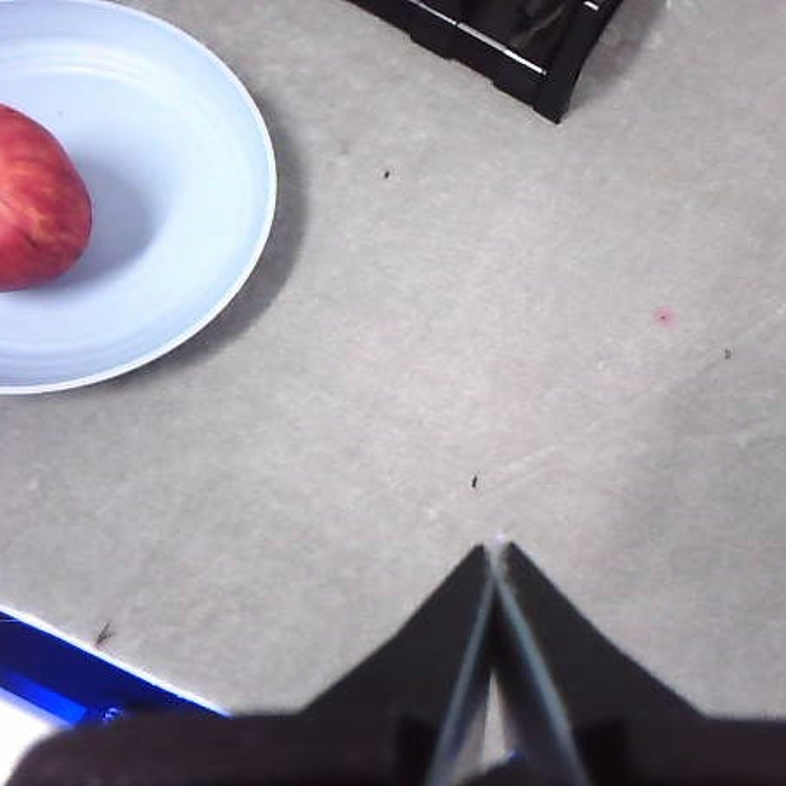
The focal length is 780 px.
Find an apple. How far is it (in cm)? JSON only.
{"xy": [2, 191], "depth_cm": 28.9}
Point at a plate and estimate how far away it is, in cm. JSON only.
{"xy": [175, 210], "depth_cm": 37.2}
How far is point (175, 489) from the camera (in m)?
0.339
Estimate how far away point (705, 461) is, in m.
0.385
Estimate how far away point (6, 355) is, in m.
0.333
